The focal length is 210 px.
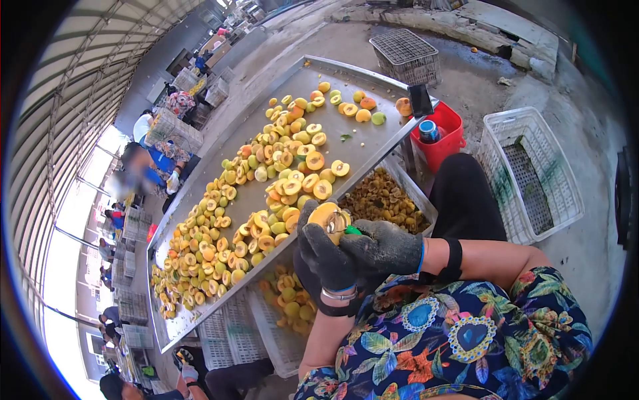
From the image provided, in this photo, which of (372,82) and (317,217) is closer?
(317,217)

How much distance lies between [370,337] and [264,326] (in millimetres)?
704

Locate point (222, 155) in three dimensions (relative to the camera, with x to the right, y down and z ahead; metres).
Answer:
(-0.666, -0.292, 1.263)

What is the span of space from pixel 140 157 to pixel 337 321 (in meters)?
2.22

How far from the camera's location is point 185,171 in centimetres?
139.8

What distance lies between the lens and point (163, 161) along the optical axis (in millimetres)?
1334

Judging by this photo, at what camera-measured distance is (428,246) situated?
0.27 metres

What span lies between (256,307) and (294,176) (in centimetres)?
63.3

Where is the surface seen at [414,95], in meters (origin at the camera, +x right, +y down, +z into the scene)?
(0.368, -0.403, 0.672)

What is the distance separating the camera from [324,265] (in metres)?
0.30

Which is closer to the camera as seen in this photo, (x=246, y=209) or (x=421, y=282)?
(x=421, y=282)

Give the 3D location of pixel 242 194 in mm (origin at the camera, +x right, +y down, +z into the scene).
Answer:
(-397, -22, 998)

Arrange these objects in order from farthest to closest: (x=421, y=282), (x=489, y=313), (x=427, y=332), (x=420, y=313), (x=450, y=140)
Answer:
(x=450, y=140)
(x=421, y=282)
(x=420, y=313)
(x=427, y=332)
(x=489, y=313)

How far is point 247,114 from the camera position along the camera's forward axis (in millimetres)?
1307

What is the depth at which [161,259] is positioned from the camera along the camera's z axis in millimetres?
1266

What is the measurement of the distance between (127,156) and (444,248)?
8.257 feet

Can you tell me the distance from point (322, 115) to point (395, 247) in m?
0.85

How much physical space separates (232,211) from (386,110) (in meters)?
0.88

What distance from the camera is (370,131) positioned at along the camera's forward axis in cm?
78.6

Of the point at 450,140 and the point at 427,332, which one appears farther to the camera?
the point at 450,140

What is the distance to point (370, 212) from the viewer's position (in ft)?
3.21

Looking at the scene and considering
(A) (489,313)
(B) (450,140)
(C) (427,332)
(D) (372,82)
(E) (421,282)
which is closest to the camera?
(A) (489,313)

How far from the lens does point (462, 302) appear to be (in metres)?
0.19
